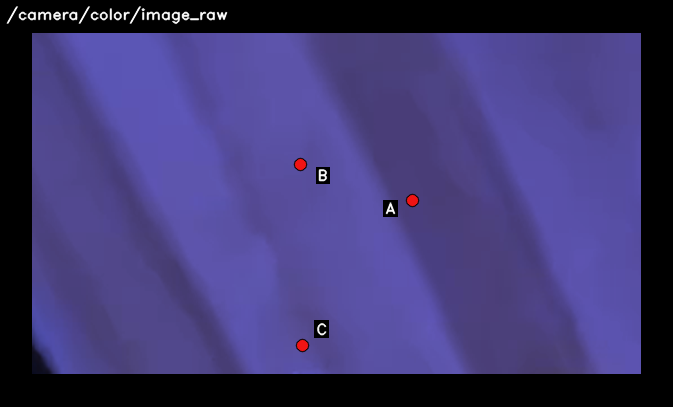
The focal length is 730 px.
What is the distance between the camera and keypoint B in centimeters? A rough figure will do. 28
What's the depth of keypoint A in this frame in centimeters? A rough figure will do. 27
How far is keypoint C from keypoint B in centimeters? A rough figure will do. 8
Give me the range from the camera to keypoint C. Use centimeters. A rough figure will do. 30
